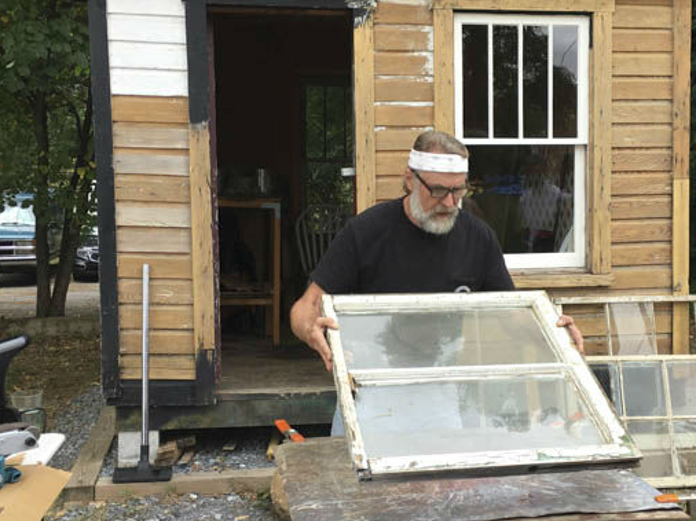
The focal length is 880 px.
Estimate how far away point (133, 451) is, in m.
5.199
